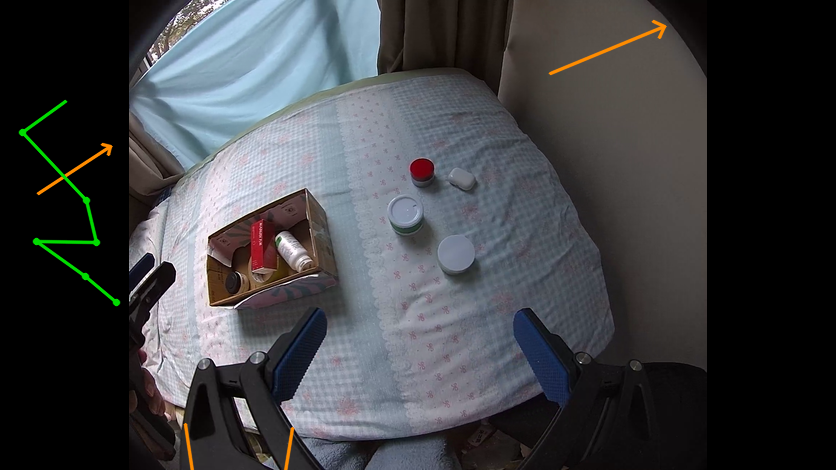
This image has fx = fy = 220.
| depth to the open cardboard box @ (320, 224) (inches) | 16.1 |
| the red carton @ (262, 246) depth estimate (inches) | 14.4 |
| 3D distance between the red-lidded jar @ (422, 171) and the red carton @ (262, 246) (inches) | 14.5 |
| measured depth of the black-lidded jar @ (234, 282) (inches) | 14.7 |
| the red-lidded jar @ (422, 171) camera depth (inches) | 17.9 |
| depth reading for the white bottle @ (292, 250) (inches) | 15.6 |
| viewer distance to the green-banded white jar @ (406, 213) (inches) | 16.3 |
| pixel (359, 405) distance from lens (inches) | 13.4 |
